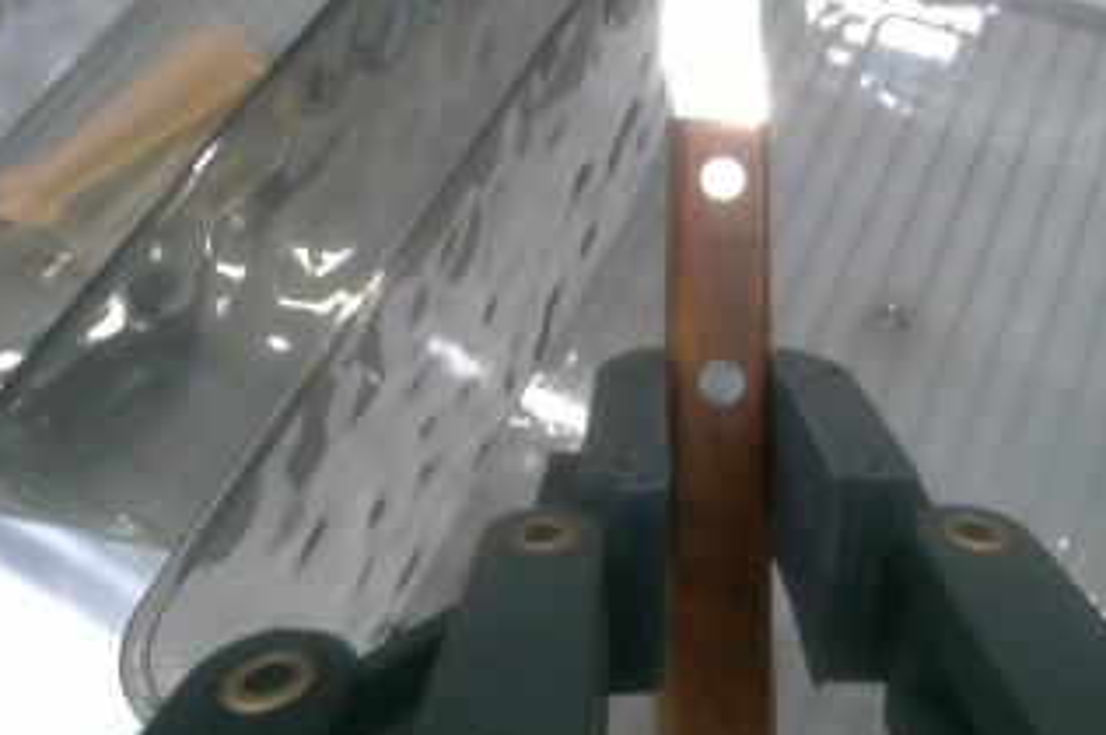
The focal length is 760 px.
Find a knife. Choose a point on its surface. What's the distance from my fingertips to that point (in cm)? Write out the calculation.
Where the fingertips would meet: at (710, 405), depth ≈ 11.2 cm
Knife: at (715, 701), depth ≈ 8.4 cm
Forward = object depth − fingertip depth = 8.4 − 11.2 = -2.8 cm
Right of the fingertips ≈ -0.2 cm
Down from the fingertips ≈ 3.1 cm
Total distance = √(forward² + right² + down²) = √((-2.8)² + (-0.2)² + 3.1²) = 4.2 cm
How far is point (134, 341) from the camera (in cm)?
13.0
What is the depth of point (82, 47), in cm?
24.3
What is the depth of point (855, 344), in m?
0.19
